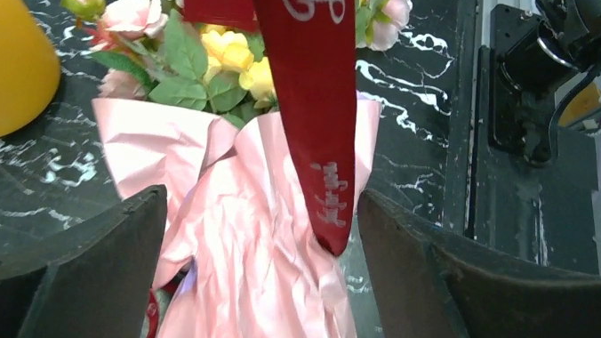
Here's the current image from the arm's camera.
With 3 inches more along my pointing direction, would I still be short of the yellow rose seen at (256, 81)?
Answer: Yes.
